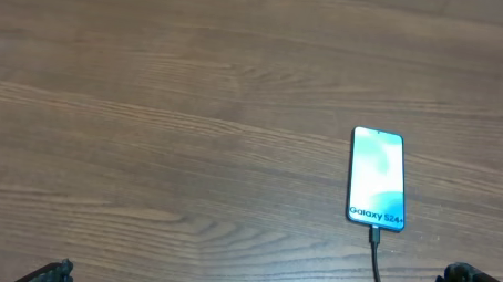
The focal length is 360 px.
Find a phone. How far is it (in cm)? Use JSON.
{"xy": [376, 179], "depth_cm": 49.8}
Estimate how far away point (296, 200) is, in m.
0.478
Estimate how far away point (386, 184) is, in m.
0.495
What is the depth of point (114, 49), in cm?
60.6
